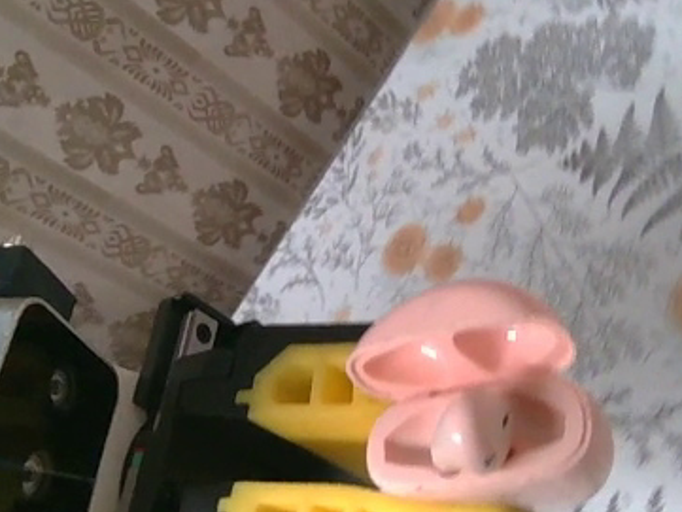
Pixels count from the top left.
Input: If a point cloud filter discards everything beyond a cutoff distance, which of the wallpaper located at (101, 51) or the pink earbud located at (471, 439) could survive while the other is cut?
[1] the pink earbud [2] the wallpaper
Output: 1
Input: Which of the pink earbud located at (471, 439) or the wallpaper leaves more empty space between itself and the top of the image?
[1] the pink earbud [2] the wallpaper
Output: 1
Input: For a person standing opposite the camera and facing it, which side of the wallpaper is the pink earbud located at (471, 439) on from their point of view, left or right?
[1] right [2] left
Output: 2
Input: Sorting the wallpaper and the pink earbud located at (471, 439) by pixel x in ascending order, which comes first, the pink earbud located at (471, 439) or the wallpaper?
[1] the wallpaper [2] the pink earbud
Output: 1
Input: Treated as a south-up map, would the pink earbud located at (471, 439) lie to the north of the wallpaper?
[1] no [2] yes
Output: 2
